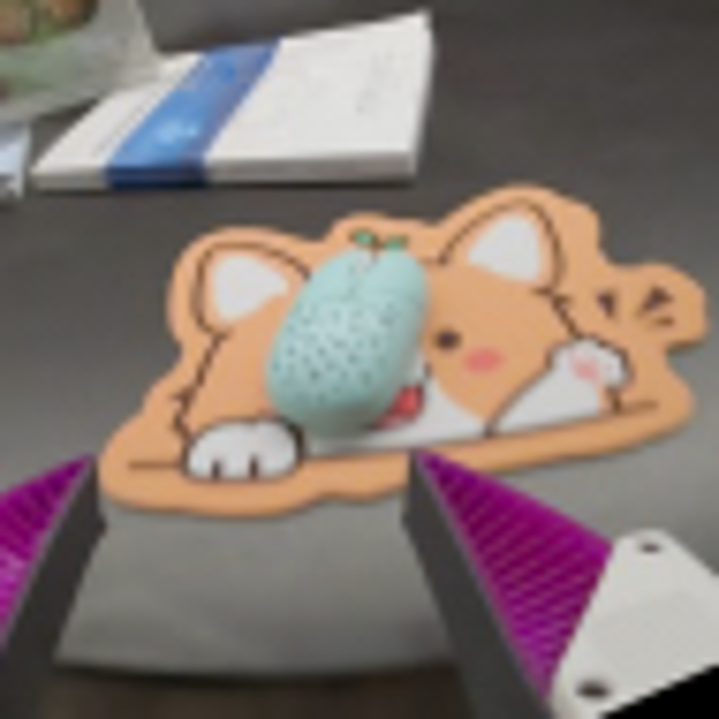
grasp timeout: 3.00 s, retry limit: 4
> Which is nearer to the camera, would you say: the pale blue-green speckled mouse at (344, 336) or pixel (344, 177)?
the pale blue-green speckled mouse at (344, 336)
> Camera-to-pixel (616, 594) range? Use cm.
about 9.6 cm
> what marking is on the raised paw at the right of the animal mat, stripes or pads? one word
Pads
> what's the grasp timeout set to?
3.00 s
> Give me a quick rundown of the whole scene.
A gripper with purple ridged fingers is reaching toward an orange cartoon animal-shaped mat on a dark grey surface. A pale teal, speckled mouse sits on the mat. Behind it is a white book-like or boxed item with a blue band, and part of a clear bag shows at the top left.
